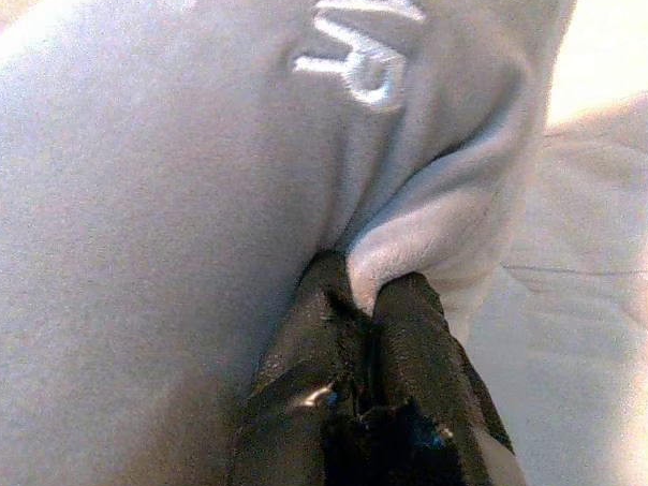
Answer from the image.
the surface at <473, 215> depth (cm): 9.3
the surface at <164, 377> depth from viewpoint (cm): 6.9
the surface at <40, 268> → the surface at <164, 377> length (cm): 2.7
the surface at <40, 268> camera depth (cm): 6.9
the surface at <21, 179> depth (from camera) (cm): 7.5
true distance the surface at <311, 136> to the surface at <248, 53> (cm): 2.0
